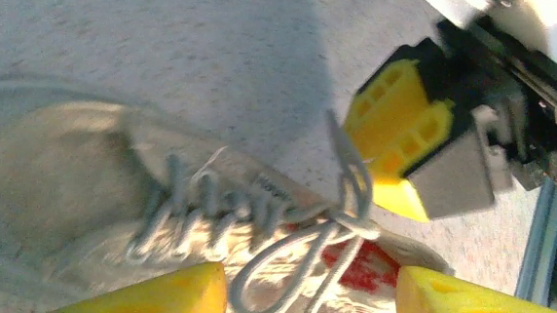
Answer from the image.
The left/right gap between the gripper fingers and the whitish-grey canvas sneaker at (116, 195) measures 8.1 cm to the left.
Counting only the direction the gripper points, the whitish-grey canvas sneaker at (116, 195) is ahead of the jaw tips by 6.2 cm.
